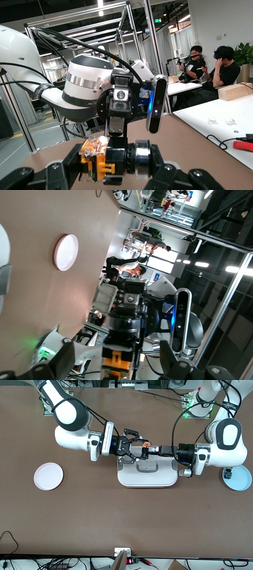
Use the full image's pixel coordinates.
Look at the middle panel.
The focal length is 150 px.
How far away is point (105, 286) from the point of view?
1.68 metres

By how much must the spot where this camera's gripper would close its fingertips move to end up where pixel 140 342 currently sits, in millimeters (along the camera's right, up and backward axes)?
(28, -17, -53)

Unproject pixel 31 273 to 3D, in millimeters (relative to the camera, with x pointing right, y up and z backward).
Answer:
(-376, 52, -595)

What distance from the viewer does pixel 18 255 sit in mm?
504

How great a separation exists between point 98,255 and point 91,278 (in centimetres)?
19.9

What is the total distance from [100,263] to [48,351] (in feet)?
2.71

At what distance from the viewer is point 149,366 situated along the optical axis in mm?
572

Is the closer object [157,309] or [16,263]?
[157,309]

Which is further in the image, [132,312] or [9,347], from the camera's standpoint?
[9,347]

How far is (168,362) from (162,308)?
177 millimetres

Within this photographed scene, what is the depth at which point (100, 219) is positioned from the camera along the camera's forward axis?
41.84 inches

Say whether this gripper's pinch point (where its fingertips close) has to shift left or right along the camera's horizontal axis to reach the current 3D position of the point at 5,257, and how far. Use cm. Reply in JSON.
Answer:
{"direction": "left", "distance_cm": 23.8}

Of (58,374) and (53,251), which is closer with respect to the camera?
(58,374)

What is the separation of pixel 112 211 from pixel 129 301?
1.23 meters

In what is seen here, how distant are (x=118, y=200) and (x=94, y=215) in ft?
1.43

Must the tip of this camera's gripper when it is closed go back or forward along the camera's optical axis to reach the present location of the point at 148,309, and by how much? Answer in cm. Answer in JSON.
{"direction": "forward", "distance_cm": 11.3}

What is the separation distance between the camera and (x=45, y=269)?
2.196ft

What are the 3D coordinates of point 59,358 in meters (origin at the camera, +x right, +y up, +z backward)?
(-0.054, -0.056, -0.120)

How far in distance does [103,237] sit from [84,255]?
0.982 ft

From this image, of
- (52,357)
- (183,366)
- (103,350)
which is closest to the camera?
(183,366)

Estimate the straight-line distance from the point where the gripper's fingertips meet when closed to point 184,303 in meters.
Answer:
0.16

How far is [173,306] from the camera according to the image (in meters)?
0.29

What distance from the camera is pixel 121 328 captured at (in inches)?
5.57

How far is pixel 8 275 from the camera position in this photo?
0.33 meters

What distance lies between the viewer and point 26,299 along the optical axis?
0.62 meters

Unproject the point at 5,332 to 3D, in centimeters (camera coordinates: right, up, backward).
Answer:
(-46.1, -17.4, -57.2)

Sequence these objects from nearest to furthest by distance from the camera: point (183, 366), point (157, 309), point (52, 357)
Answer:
1. point (183, 366)
2. point (157, 309)
3. point (52, 357)
